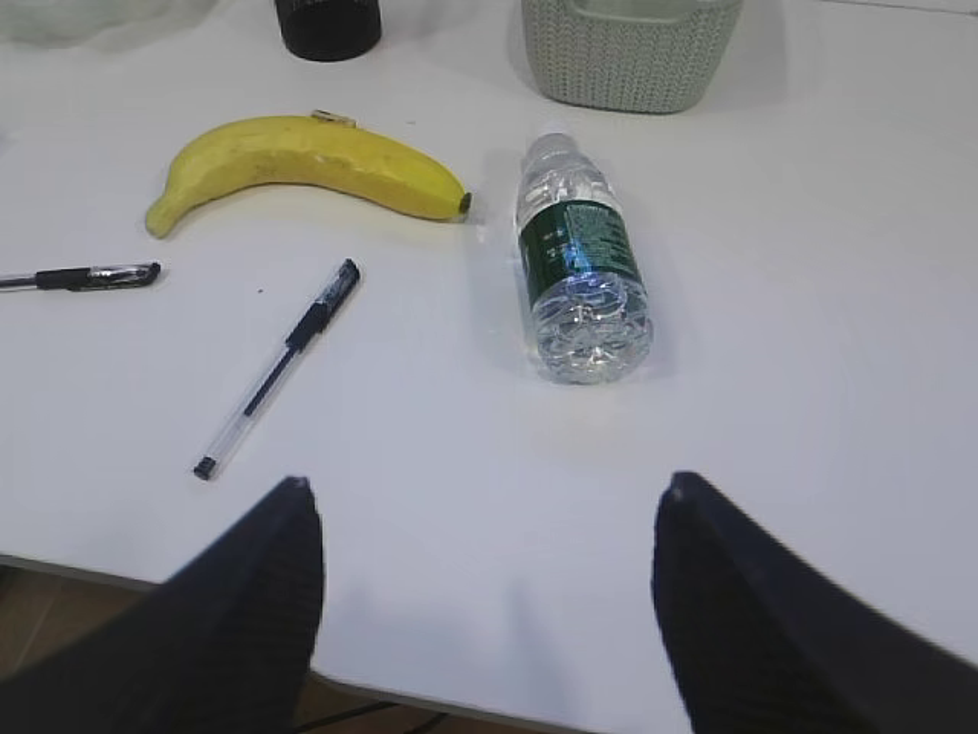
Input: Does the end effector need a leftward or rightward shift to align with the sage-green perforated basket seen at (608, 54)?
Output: right
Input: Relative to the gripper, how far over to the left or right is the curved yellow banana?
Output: 92 millimeters to the left
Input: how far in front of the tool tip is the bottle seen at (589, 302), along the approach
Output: ~235 millimeters
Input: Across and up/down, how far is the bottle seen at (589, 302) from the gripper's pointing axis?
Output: 55 millimeters to the right, then 61 millimeters down
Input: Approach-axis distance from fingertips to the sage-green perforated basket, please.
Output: ~430 millimeters
